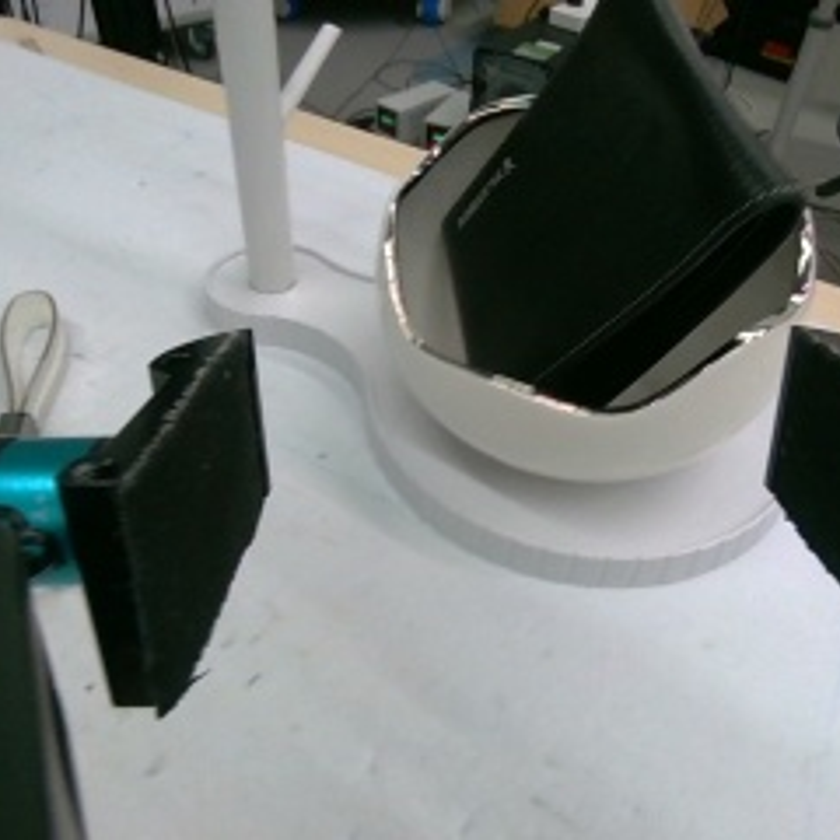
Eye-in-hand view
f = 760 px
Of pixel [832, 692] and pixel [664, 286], pixel [832, 692] is lower.
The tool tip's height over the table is 0.119 metres.
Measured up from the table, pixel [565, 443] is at 0.054 metres.
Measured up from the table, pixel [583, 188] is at 0.099 metres.
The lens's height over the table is 0.200 metres.
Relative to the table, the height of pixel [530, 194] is 0.088 metres.
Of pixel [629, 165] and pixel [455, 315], pixel [629, 165] is higher.
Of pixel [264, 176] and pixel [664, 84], pixel [664, 84] is higher.
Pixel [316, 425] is 0.000 metres above the table.
